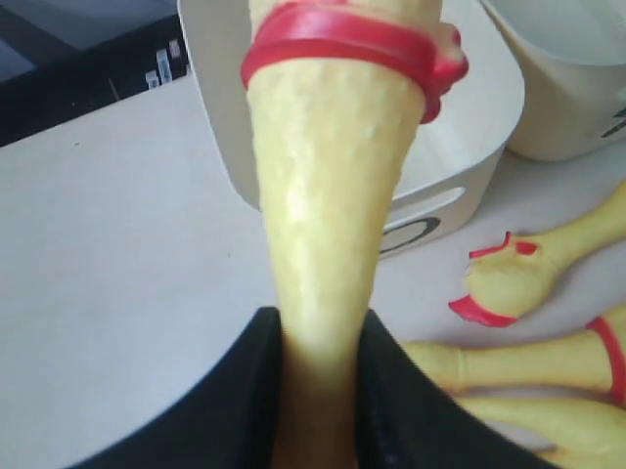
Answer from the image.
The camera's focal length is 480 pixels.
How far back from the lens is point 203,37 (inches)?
roughly 13.5 in

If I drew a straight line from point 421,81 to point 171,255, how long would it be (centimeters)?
roughly 38.2 cm

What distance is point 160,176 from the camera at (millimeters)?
roughly 471 mm

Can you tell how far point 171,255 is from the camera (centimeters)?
roughly 43.6 cm

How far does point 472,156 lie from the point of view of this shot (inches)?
roughly 15.3 in

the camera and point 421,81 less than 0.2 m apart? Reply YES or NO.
YES

